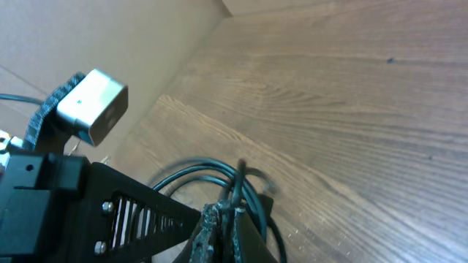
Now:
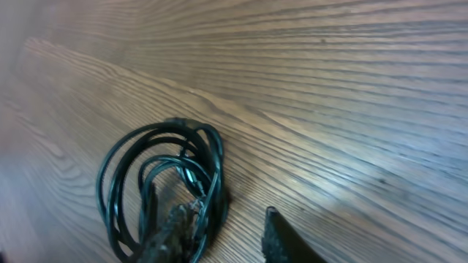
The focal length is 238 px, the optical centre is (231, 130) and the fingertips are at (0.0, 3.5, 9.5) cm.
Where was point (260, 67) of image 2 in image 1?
[372, 165]
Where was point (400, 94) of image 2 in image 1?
out of view
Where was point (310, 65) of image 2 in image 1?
[418, 173]
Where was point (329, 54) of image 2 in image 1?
[436, 169]
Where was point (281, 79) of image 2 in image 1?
[390, 178]
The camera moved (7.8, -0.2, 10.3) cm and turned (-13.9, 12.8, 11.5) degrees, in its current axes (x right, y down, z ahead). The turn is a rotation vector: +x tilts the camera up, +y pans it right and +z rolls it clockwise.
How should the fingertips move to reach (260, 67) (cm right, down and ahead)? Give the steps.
Same point in image 1: (372, 165)
Lens distortion: small
Without the rotation = (372, 165) rotated by (13.9, -12.8, -11.5) degrees = (307, 85)
Shift in x = 307 − 260 = 47 px
Pixels from centre = 307 − 231 = 76 px
Depth = (focal length × move right − pixels from centre × move ahead) / shift = (238 × 7.8 − 76 × 10.3) / 47 = (1856.4 − 782.8) / 47 = 1073.6 / 47 = 22.8 cm
Right of the camera = (x − centre x) × depth / focal length = (260 − 231) × 22.8 / 238 = 2.8 cm
Down from the camera = (y − centre y) × depth / focal length = (67 − 130) × 22.8 / 238 = -6.0 cm
Offset = (right, down, depth) − fingertips = (2.8, -6.0, 22.8) − (0.0, 3.5, 9.5) = (2.8, -9.5, 13.3) cm
Is that point where the fingertips would close? no
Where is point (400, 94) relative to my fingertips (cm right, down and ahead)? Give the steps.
Same point in image 1: out of view, so can't triangulate
Depth by eye ≈ 15.9 cm
Right of the camera = (x − centre x) × depth / focal length = (400 − 231) × 15.9 / 238 = 11.3 cm
Down from the camera = (y − centre y) × depth / focal length = (94 − 130) × 15.9 / 238 = -2.4 cm
Offset = (right, down, depth) − fingertips = (11.3, -2.4, 15.9) − (0.0, 3.5, 9.5) = (11.3, -5.9, 6.4) cm
Is that point where the fingertips would close? no
